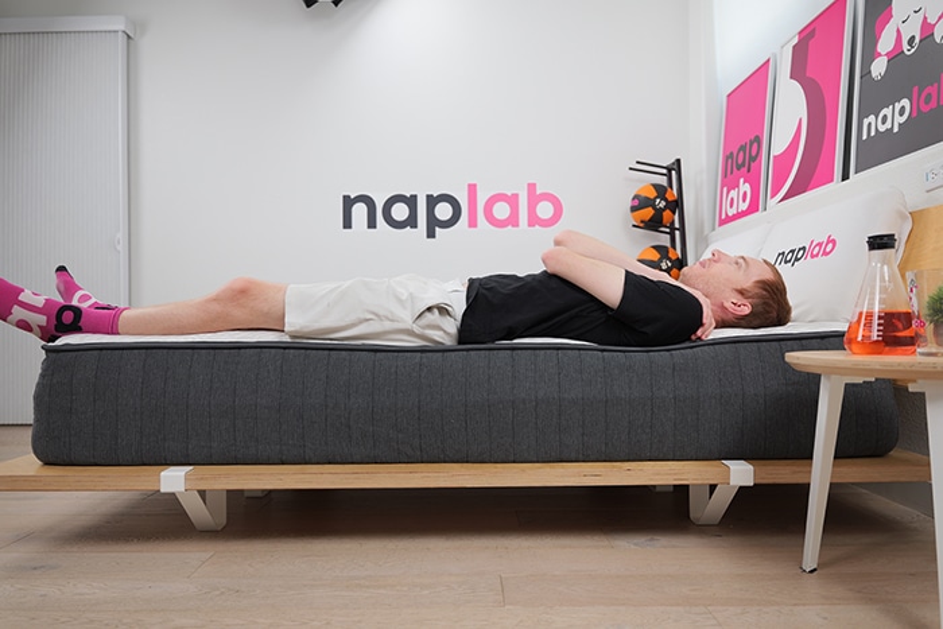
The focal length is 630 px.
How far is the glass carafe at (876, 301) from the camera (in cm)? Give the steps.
Endpoints: (880, 233), (880, 355)
Physical span ≈ 22.8 cm
Apparent span = 355 − 233 = 122 px
Distance = focal length × physical span / apparent span = 630 × 22.8 / 122 = 117.7 cm
